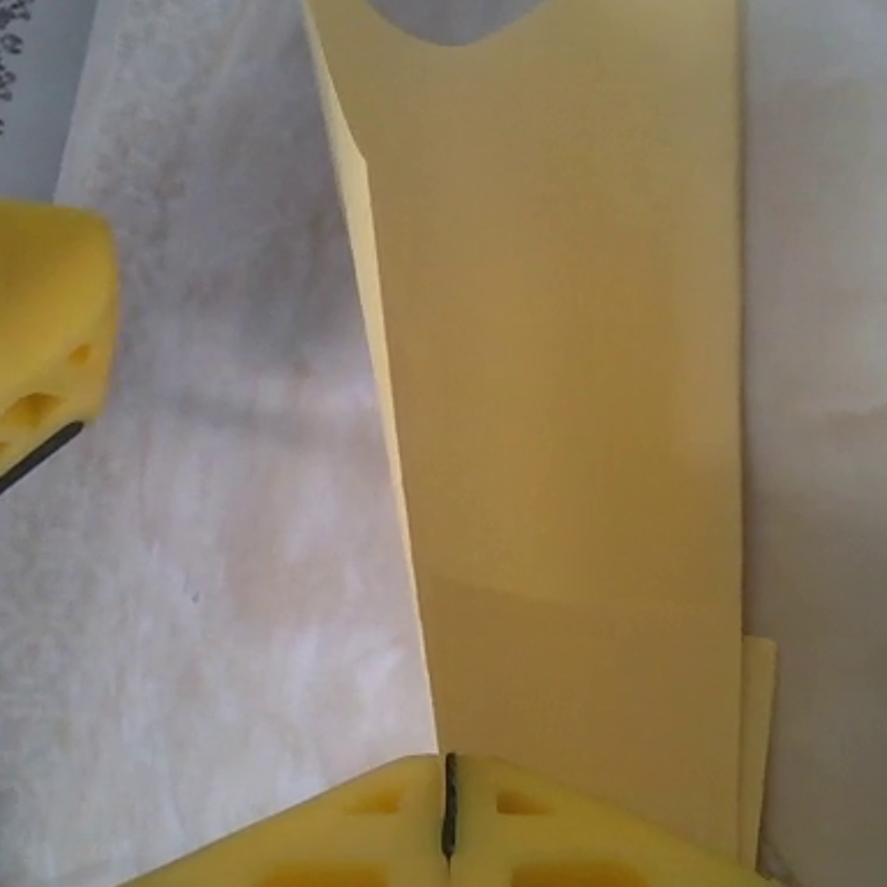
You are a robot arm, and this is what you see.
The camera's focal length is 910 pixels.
in-plane offset from the gripper axis to the paper located at (543, 174)	14 millimeters right / 52 millimeters up
